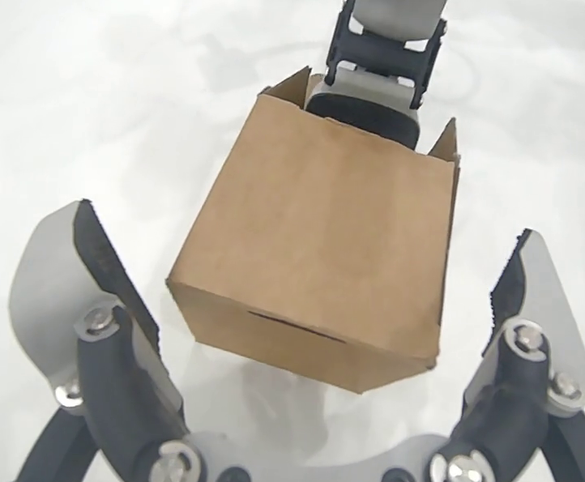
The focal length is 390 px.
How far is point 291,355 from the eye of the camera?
0.152m

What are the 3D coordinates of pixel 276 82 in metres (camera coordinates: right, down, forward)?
(-0.011, -0.108, 0.258)

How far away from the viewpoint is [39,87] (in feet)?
0.752

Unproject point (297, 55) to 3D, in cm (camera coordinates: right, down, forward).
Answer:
(0.3, -13.4, 27.2)

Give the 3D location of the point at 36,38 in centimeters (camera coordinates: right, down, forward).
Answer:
(-16.5, -13.0, 24.5)

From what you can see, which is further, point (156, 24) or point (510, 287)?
point (156, 24)

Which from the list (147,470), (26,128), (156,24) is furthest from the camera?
(156,24)

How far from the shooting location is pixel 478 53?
0.307 m

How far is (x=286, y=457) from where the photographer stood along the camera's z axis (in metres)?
0.165

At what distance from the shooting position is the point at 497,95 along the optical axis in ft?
0.938

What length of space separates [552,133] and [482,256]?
0.457ft

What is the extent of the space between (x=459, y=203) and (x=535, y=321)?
0.532 ft

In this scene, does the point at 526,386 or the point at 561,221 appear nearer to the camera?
the point at 526,386

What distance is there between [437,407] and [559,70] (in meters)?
0.317

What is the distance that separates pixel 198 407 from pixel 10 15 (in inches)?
10.97

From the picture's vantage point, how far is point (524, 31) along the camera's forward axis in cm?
33.2

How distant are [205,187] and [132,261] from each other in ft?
0.177

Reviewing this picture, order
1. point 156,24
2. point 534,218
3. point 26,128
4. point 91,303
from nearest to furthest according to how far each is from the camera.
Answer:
point 91,303 < point 26,128 < point 534,218 < point 156,24

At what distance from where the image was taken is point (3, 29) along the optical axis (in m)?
0.245

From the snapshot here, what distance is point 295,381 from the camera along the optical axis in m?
0.179

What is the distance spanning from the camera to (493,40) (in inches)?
12.52

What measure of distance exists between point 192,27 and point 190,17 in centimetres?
1.2

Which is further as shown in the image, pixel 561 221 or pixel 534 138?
pixel 534 138
